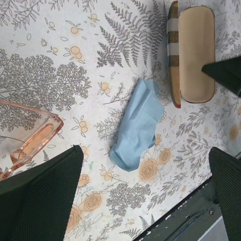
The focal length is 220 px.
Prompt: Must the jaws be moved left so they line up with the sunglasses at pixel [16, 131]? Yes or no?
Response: yes

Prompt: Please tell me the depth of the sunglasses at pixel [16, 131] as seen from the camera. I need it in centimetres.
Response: 25

